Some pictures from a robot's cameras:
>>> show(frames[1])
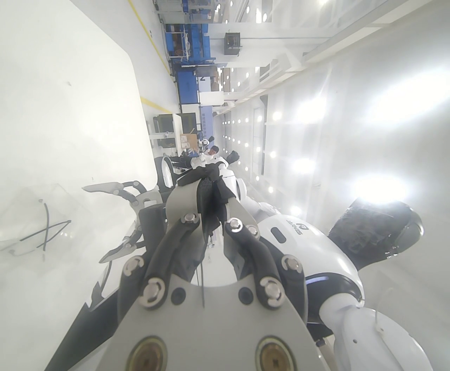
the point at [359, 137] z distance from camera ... 11.1 ft
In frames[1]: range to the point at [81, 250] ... 1.1 ft
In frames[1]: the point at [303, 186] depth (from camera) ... 15.9 ft
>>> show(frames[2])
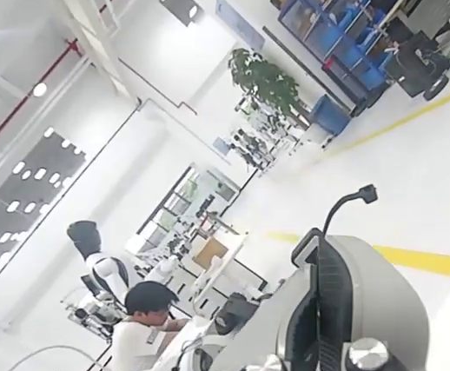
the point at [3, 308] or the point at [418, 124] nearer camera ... the point at [418, 124]
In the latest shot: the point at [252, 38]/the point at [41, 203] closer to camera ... the point at [252, 38]
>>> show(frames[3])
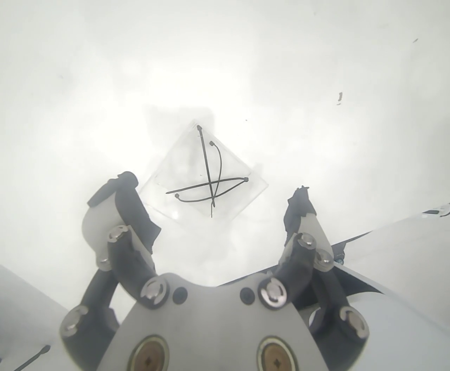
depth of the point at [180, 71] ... 0.5 ft
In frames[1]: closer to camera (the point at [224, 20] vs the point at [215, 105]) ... the point at [224, 20]
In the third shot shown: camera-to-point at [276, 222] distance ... 0.7 ft
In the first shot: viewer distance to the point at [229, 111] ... 20.8 ft
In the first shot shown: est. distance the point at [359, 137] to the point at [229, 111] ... 14.3 ft
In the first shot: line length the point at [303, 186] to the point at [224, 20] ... 17.5 ft
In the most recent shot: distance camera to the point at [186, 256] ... 0.8 ft
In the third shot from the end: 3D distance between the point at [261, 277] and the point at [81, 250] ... 1.4 ft
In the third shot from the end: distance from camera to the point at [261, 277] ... 0.2 ft
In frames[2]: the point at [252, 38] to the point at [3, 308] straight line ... 18.1 ft
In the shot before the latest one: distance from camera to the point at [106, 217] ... 22.8 ft
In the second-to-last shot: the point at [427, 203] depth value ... 7.0 ft
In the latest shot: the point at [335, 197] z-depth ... 0.7 ft
